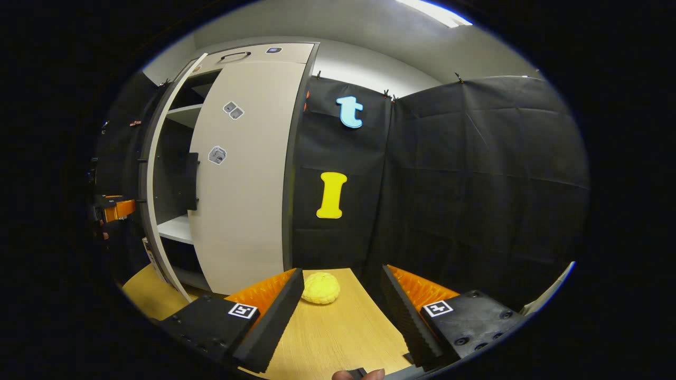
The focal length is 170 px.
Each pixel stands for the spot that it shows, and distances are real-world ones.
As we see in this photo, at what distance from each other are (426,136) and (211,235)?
111.4 cm

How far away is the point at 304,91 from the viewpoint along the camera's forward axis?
34.4cm

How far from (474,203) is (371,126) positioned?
867mm

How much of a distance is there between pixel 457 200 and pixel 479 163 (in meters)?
0.24

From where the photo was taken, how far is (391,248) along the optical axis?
1.04 m

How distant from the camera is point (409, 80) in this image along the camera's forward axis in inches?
50.99

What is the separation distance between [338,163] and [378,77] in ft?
3.40

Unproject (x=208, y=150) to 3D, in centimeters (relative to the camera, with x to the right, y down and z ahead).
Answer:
(-28.2, -10.9, 27.5)

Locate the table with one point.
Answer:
(338, 332)

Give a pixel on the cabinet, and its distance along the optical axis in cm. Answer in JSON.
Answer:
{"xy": [232, 173], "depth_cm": 30.9}

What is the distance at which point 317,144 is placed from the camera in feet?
3.14

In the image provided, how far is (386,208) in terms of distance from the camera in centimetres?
111.8

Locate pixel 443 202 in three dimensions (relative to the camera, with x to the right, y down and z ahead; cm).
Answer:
(54.2, 5.1, 75.3)

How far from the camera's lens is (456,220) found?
26.55 inches

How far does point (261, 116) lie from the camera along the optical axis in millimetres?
315

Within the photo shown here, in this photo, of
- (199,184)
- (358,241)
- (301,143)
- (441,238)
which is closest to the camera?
(199,184)

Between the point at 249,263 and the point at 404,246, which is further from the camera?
the point at 404,246

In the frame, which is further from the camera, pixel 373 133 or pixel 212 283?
pixel 373 133

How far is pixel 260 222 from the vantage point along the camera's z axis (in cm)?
34.7
